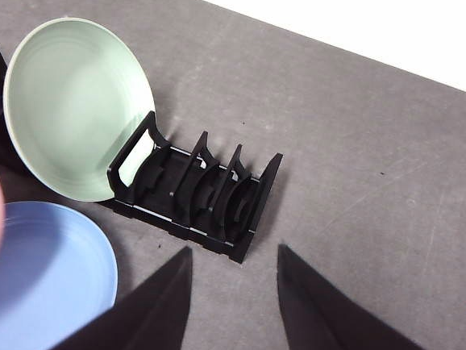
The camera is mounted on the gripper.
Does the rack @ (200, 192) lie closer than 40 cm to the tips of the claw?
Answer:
Yes.
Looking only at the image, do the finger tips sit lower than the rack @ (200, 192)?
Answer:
Yes.
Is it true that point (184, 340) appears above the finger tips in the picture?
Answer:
No.
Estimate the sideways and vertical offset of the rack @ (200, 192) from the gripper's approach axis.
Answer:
Left 4.3 cm / down 12.3 cm.
